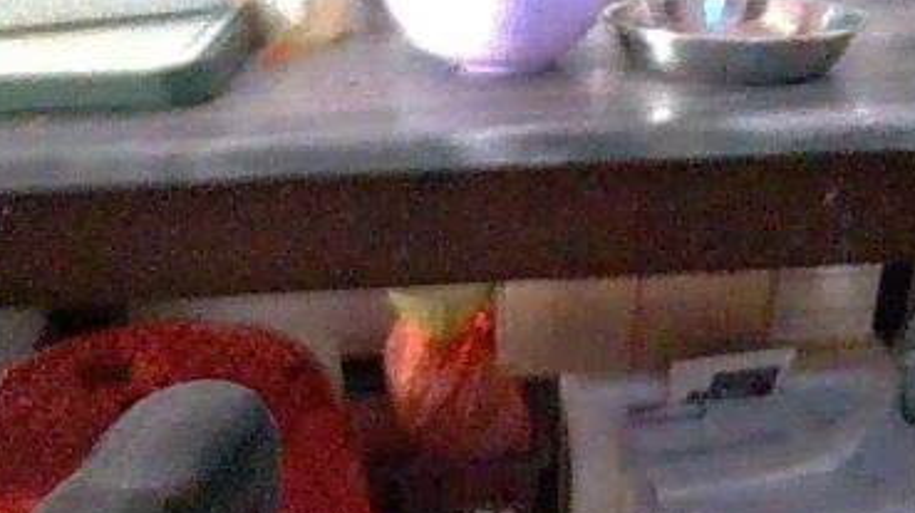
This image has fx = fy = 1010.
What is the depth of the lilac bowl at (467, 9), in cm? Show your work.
Physical size: about 11.8 cm
Edges: (389, 13), (604, 3)
Size in pixels = sqrt((604 - 389)^2 + (13 - 3)^2) = 215 px
Depth = focal length * physical size / size in pixels = 1010 * 11.8 / 215 = 55.4 cm
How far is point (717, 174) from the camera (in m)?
0.483
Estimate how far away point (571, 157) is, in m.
0.471
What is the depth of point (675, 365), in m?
1.023
